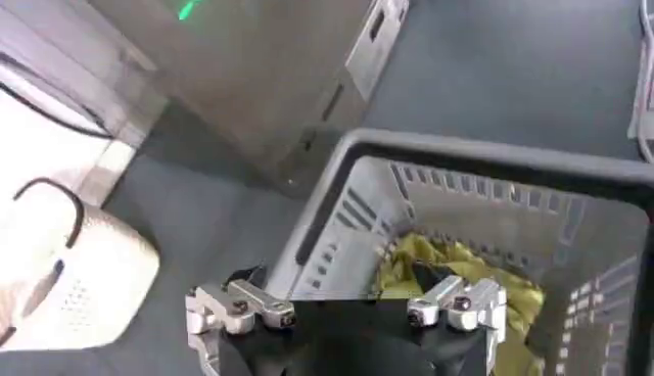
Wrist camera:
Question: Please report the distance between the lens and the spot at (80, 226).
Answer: 0.535m.

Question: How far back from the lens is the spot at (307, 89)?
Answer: 0.499m.

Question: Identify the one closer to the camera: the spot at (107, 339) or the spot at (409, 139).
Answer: The spot at (409, 139).

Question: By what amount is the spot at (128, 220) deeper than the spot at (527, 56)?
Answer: 0.299m.

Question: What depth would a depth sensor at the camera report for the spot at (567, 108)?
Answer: 0.469m.

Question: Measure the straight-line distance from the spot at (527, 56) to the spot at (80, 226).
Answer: 0.766m.

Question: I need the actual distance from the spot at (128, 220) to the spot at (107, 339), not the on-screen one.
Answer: 0.300m.

